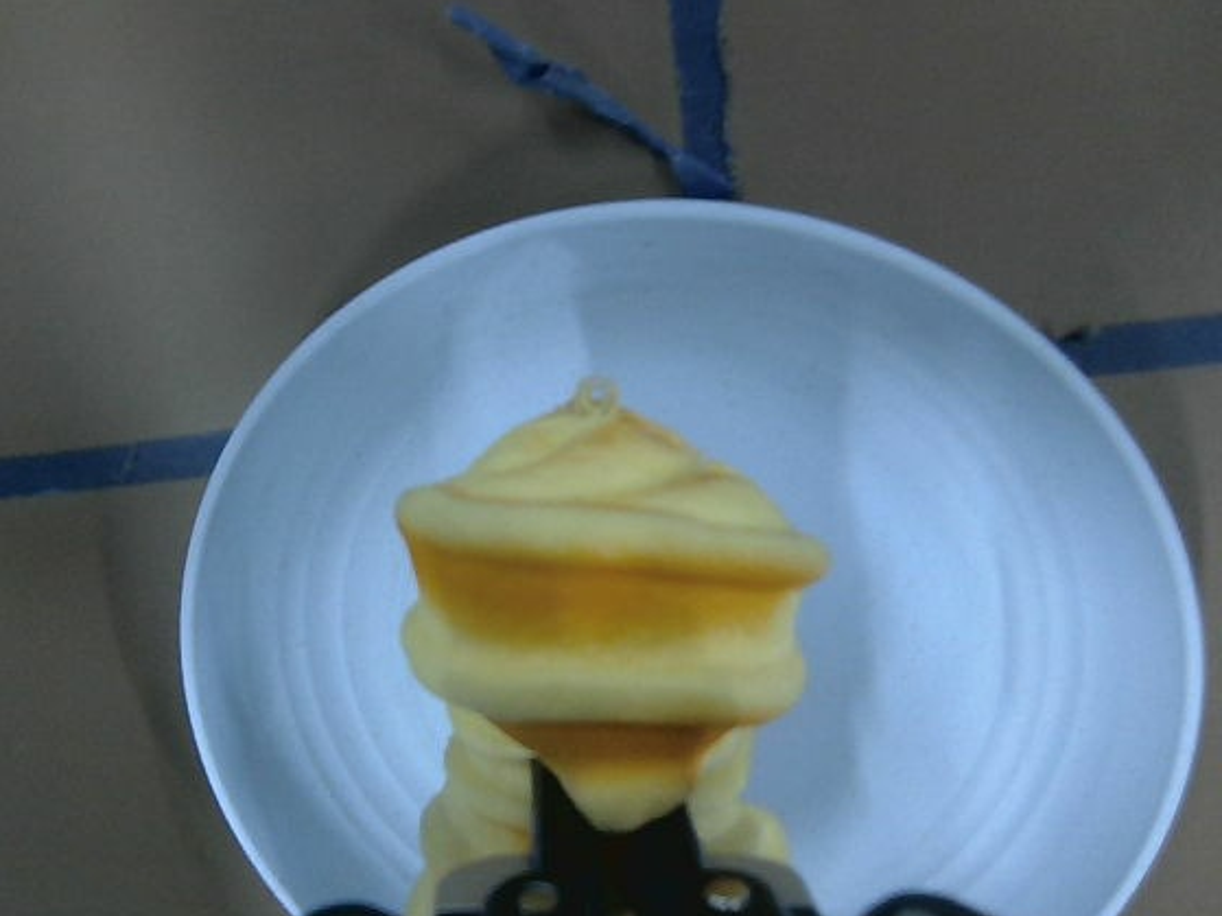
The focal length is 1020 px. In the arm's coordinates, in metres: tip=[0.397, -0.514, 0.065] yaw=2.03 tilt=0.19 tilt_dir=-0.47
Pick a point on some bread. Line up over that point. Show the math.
Bread: pixel (600, 624)
Where the gripper would land: (629, 632)
Gap right in the image: about 0.002 m
Gap up in the image: about 0.043 m
Image right, in the arm's axes = (cos(yaw), sin(yaw)) = (cos(2.03), sin(2.03)) = (-0.443, 0.896)
Image up, in the arm's axes = (-sin(yaw), cos(yaw)) = (-0.896, -0.443)
Move = gap right * image right + gap up * image up = 0.002 * (-0.443, 0.896) + 0.043 * (-0.896, -0.443) = (-0.039, -0.017) m
Goal = tip + move = (0.397, -0.514) + (-0.039, -0.017) = (0.358, -0.531) m
Distance to move = sqrt((-0.039)^2 + (-0.017)^2) = 0.043 m
Lined up to begin with (within 0.02 m)? 0.043 >= 0.02, so no
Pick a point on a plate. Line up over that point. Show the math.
Plate: pixel (960, 582)
Where the gripper would land: (629, 632)
Gap right in the image: about 0.069 m
Gap up in the image: about 0.015 m
Image right, in the arm's axes = (cos(yaw), sin(yaw)) = (cos(2.03), sin(2.03)) = (-0.443, 0.896)
Image up, in the arm's axes = (-sin(yaw), cos(yaw)) = (-0.896, -0.443)
Move = gap right * image right + gap up * image up = 0.069 * (-0.443, 0.896) + 0.015 * (-0.896, -0.443) = (-0.044, 0.055) m
Goal = tip + move = (0.397, -0.514) + (-0.044, 0.055) = (0.353, -0.459) m
Distance to move = sqrt((-0.044)^2 + 0.055^2) = 0.070 m
Lined up to begin with (within 0.02 m)? 0.070 >= 0.02, so no
